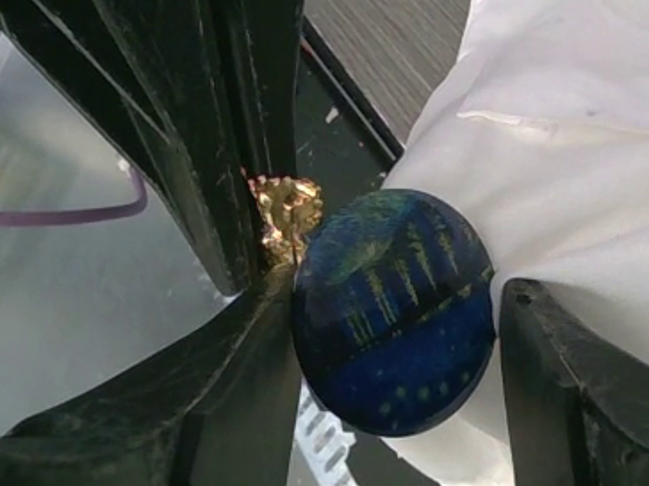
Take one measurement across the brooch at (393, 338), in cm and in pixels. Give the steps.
Actual size ≈ 4.3 cm
Edges: (393, 189), (393, 437)
Apparent size = 437 - 189 = 248 px
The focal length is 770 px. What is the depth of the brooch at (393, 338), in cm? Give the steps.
Depth = focal length · actual size / apparent size = 770 · 4.3 / 248 = 13.4 cm
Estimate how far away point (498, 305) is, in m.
0.14
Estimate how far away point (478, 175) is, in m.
0.15
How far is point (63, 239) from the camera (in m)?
0.58
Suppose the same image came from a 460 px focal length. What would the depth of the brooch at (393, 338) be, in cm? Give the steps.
Depth = focal length · actual size / apparent size = 460 · 4.3 / 248 = 8.0 cm
